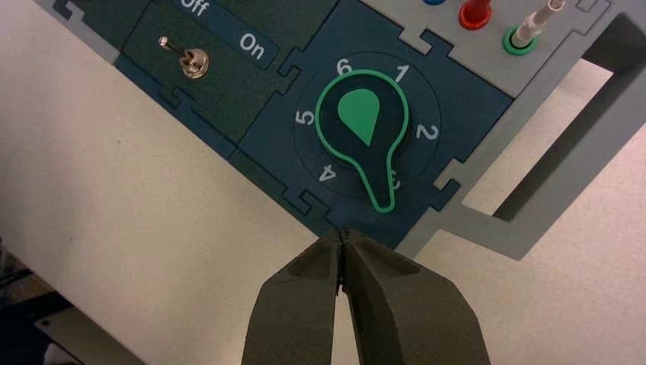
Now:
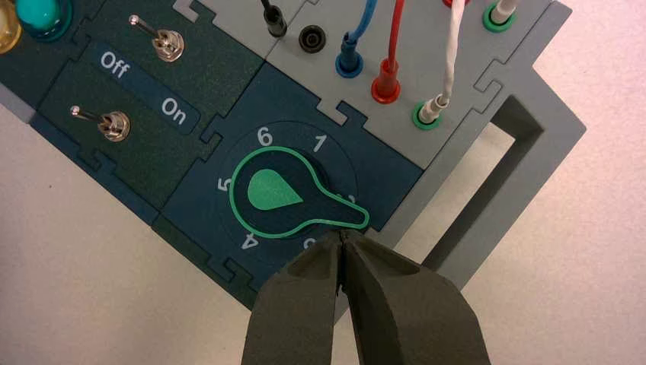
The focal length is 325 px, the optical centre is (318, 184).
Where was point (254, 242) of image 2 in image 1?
[332, 174]
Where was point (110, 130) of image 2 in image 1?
[191, 65]
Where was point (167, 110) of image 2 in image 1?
[246, 46]
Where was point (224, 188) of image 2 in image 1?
[302, 120]
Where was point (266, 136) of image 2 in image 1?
[345, 68]
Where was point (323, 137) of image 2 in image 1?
[405, 67]
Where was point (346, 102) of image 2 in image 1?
[431, 30]
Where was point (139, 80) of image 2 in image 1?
[218, 17]
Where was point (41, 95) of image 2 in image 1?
[125, 36]
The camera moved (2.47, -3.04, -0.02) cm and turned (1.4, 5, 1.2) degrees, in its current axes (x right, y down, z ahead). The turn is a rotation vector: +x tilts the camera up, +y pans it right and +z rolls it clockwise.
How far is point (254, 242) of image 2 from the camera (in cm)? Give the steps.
Same point in image 1: (332, 174)
Lens distortion: small
Without the rotation = (332, 174) rotated by (-1.4, -5, -1.2) degrees = (303, 182)
Disparity in y = 182 - 242 = -60 px
Pixels from centre = 182 - 184 = -2 px
Depth = (focal length * move down - pixels from centre * move ahead) / disparity = (325 * (-3.04) - (-2) * (-0.02)) / (-60) = (-988 - 0.04) / (-60) = -988.04 / (-60) = 16.5 cm
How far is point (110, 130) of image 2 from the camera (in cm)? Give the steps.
Same point in image 1: (191, 65)
Lens distortion: small
Without the rotation = (191, 65) rotated by (-1.4, -5, -1.2) degrees = (156, 73)
Disparity in y = 73 - 130 = -57 px
Pixels from centre = 73 - 184 = -111 px
Depth = (focal length * move down - pixels from centre * move ahead) / disparity = (325 * (-3.04) - (-111) * (-0.02)) / (-57) = (-988 - 2.22) / (-57) = -990.22 / (-57) = 17.4 cm
